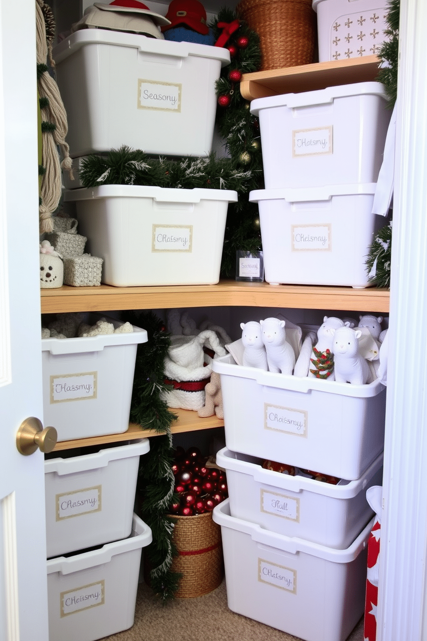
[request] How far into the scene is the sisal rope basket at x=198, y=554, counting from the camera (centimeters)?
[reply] about 240 cm
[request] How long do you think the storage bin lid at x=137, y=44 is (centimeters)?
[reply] about 40 cm
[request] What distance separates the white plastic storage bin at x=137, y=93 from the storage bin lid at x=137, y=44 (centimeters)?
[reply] about 11 cm
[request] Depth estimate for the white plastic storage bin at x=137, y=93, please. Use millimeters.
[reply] about 2226 mm
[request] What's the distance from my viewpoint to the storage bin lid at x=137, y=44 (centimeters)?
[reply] about 219 cm
